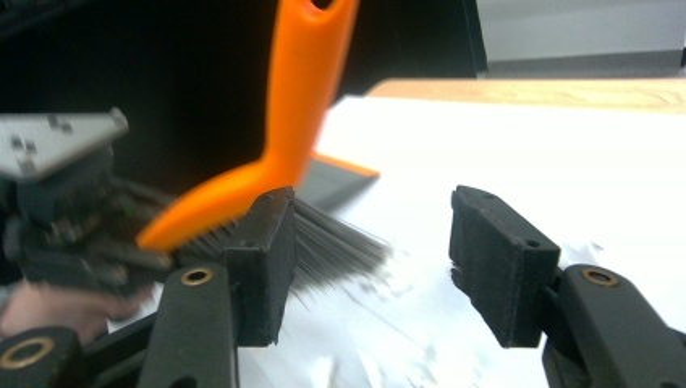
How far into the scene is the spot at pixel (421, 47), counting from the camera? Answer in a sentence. The camera is separated from the spot at pixel (421, 47) by 129.0 cm.
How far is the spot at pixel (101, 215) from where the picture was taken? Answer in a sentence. The camera sees the spot at pixel (101, 215) at a depth of 20.5 cm.
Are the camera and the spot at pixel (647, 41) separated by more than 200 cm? no
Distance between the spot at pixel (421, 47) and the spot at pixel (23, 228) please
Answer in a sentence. The spot at pixel (23, 228) lies at a distance from the spot at pixel (421, 47) of about 132.2 cm.
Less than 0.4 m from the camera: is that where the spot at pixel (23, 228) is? yes
